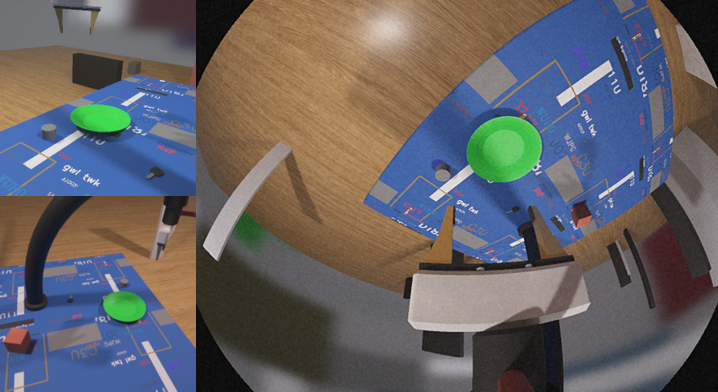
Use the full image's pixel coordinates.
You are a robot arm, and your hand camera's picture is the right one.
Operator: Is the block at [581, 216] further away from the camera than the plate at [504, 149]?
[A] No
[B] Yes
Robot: B
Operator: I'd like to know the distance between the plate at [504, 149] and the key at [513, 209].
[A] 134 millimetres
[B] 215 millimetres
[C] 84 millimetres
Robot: B
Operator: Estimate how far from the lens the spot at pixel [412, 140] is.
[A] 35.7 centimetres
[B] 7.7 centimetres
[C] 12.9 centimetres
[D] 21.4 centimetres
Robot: A
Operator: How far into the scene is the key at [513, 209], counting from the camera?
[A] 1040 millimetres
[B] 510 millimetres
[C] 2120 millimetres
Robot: B
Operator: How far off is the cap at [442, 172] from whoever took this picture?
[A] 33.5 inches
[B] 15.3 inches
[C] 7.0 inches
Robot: B
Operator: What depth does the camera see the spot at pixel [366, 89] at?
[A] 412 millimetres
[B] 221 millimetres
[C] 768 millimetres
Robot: C
